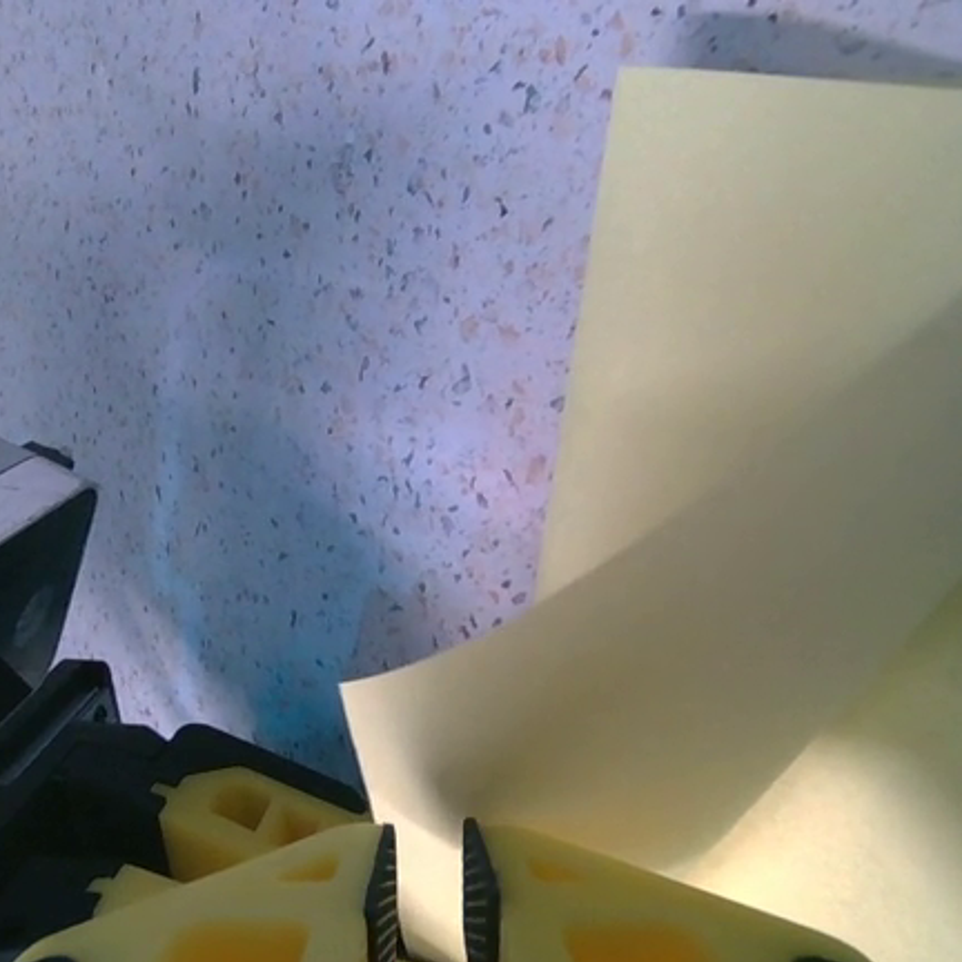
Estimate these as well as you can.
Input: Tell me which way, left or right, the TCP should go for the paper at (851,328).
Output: right
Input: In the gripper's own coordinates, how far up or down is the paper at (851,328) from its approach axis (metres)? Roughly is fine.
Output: up by 0.05
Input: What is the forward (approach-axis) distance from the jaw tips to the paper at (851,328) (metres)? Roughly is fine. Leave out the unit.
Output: 0.03
